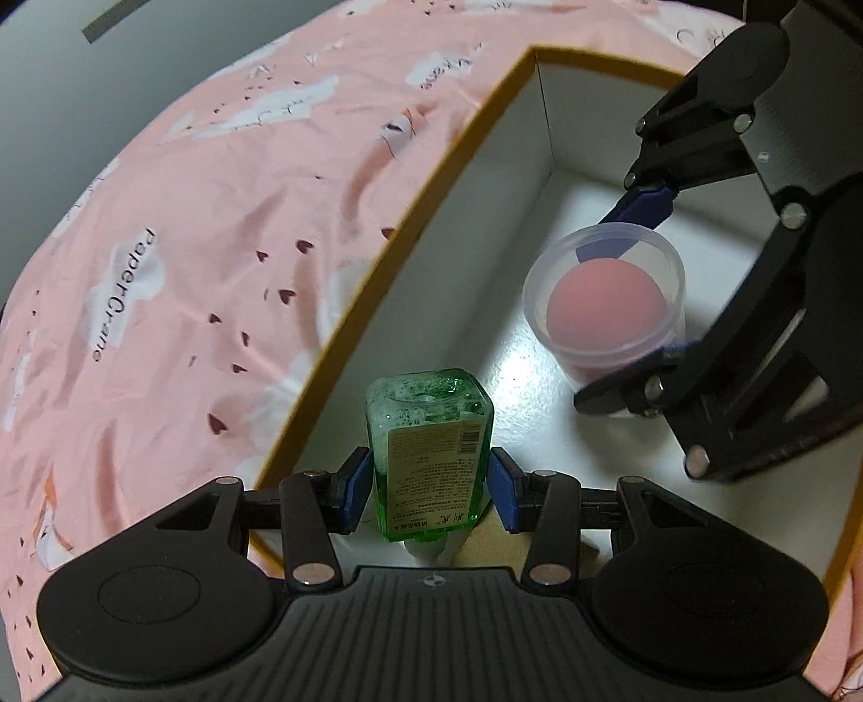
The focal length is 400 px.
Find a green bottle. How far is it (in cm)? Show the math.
Pixel: (430, 423)
Edge pixels: (375, 462), (488, 449)
Span in the image = sqrt((488 - 375)**2 + (462 - 449)**2) = 114 px
Physical span ~ 3.8 cm
Depth = focal length * physical span / span in the image = 400 * 3.8 / 114 = 13.3 cm
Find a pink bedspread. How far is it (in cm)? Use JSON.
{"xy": [169, 323], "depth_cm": 33.8}
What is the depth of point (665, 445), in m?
0.19
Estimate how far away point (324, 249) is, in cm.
25.4
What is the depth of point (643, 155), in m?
0.13
